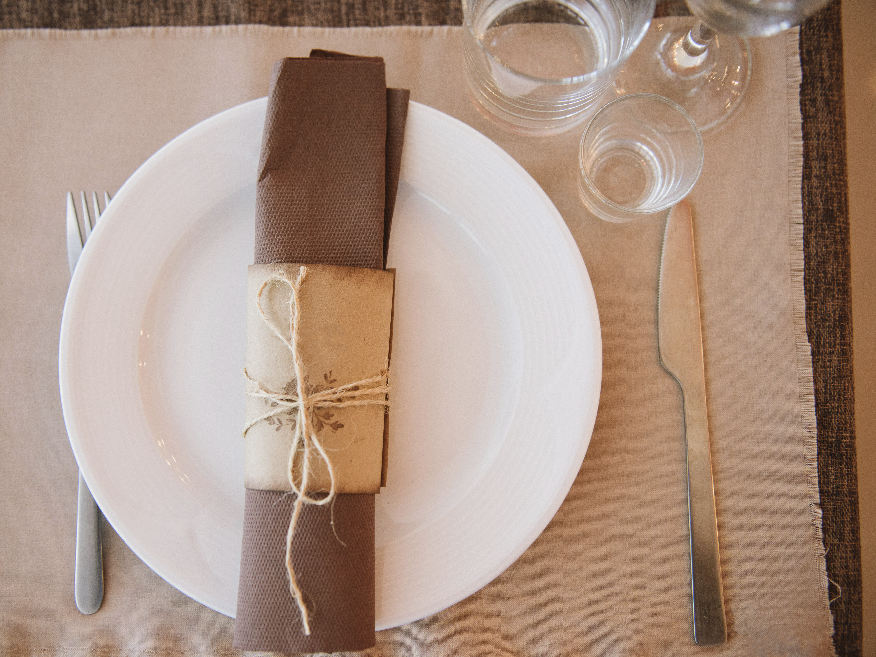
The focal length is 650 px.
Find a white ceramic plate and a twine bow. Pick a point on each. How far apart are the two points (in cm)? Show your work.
White ceramic plate: at (446, 361), depth: about 34.3 cm
Twine bow: at (303, 418), depth: about 28.9 cm
Offset across the image: about 7.3 cm
Depth offset = 34.3 - 28.9 = 5.4 cm
Straight-line distance = sqrt(offset across the image^2 + depth offset^2) = sqrt(7.3^2 + 5.4^2) = 9.1 cm
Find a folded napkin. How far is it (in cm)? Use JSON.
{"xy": [328, 229], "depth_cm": 31.3}
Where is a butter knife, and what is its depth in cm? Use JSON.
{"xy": [697, 419], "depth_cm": 34.4}
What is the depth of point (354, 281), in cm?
30.3
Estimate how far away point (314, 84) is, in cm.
31.8
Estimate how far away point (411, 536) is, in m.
0.325
